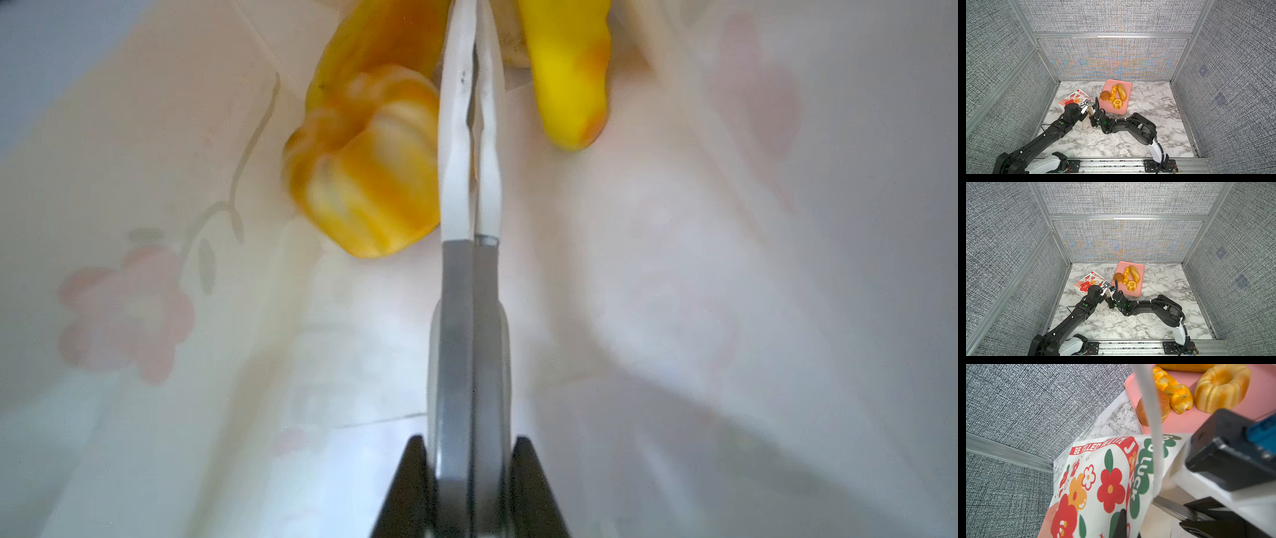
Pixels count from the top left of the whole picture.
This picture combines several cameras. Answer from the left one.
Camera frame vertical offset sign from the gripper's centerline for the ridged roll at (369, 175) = up
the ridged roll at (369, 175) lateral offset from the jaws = left: 1.7 in
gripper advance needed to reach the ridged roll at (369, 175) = 3.8 in
